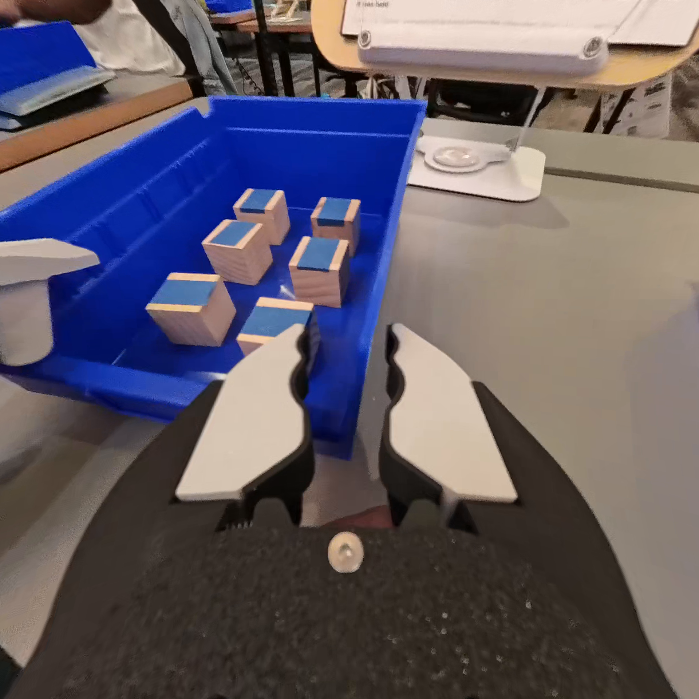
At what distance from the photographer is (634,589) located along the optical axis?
13.3cm

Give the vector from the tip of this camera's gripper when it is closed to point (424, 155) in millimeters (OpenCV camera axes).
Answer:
(111, -277, 289)

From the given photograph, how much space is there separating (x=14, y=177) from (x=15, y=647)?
2.013 feet

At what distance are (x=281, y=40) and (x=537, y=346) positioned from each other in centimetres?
291.5

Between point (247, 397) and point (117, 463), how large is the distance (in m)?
0.151

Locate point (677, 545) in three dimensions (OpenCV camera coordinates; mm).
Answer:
(159, 95, 142)

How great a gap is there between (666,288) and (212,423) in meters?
0.360

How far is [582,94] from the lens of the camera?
2.891 meters

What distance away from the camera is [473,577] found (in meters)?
0.047

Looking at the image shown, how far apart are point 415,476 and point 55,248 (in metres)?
0.211

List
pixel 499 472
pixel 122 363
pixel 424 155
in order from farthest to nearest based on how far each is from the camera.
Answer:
pixel 424 155
pixel 122 363
pixel 499 472

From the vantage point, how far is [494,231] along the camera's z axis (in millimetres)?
312

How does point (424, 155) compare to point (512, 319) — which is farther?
point (424, 155)

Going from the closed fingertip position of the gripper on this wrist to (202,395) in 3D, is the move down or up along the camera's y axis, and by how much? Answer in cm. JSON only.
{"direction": "down", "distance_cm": 2.3}

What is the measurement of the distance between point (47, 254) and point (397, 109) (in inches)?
10.95

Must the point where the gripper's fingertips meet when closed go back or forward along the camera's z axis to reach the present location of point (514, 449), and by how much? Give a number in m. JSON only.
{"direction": "back", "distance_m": 0.072}

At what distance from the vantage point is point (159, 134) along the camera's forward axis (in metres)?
0.236

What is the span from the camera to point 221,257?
0.248 meters

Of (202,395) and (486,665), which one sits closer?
(486,665)

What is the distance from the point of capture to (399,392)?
0.296 feet

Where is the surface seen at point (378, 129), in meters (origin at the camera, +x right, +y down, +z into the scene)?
(0.027, -0.205, 0.273)

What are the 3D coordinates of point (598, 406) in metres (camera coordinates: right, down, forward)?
(0.159, 0.036, 0.188)

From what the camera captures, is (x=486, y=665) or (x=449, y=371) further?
(x=449, y=371)

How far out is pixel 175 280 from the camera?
0.213 m

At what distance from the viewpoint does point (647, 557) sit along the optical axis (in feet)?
0.458

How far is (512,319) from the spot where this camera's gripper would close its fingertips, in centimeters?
16.2

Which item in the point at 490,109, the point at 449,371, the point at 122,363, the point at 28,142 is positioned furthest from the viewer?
the point at 490,109
